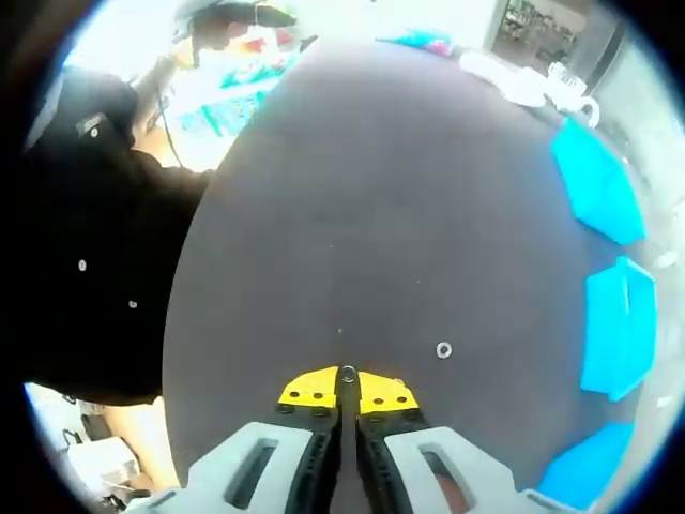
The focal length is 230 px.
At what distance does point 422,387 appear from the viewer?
11.8 centimetres

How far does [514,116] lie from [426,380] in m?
0.309

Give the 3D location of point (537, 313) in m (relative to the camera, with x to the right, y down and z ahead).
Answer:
(0.138, 0.037, 0.127)

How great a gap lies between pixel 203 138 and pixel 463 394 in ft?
5.660

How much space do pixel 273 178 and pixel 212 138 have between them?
1494mm

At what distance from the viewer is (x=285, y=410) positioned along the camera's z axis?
0.212 ft

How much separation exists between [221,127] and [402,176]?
1.451 m

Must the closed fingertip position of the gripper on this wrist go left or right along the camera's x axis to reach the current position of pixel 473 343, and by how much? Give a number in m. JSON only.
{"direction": "right", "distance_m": 0.065}

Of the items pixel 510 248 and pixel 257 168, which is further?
pixel 257 168

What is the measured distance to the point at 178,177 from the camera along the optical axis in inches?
11.06

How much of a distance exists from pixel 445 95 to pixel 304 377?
0.288 m

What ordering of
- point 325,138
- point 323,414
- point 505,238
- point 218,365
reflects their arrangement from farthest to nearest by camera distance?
point 325,138
point 505,238
point 218,365
point 323,414

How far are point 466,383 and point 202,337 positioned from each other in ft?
0.586

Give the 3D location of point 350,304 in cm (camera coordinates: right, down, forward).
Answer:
(-0.2, 2.4, 13.3)

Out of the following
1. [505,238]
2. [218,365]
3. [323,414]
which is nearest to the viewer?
[323,414]

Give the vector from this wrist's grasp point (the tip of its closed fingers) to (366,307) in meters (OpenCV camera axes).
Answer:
(-0.004, -0.030, 0.004)

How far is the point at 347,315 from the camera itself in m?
0.131

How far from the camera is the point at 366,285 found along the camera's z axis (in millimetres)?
135

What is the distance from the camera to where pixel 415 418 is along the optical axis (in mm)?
64

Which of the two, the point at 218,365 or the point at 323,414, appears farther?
the point at 218,365

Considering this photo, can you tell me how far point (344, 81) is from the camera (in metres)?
0.194

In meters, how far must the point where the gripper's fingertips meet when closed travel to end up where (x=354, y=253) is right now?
0.065

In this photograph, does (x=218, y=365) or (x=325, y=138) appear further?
(x=325, y=138)

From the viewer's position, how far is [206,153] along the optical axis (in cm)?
110.1

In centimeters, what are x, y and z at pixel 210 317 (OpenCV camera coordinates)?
(-9.9, 3.6, 13.1)

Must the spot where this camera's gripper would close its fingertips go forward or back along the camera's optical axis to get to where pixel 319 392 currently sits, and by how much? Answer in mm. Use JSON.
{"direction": "back", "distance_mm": 50}

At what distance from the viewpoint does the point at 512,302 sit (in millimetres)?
130
